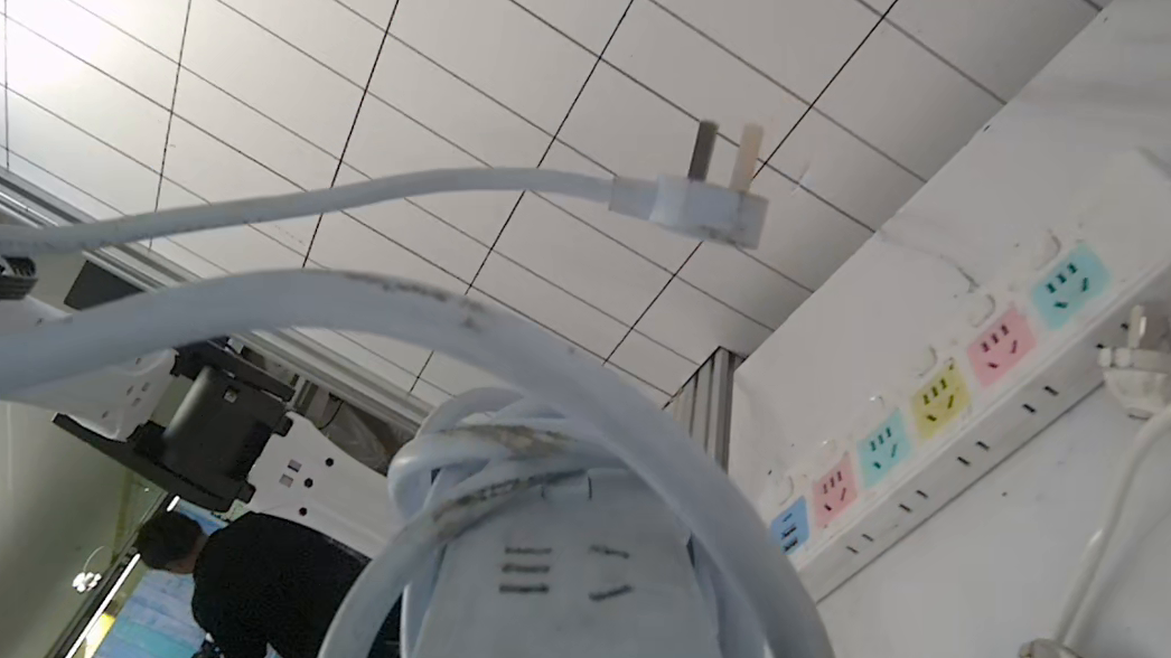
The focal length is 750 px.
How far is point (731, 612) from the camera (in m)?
0.109
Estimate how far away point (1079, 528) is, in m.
0.334
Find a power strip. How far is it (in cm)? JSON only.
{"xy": [1150, 246], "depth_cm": 33.3}
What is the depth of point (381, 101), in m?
0.692
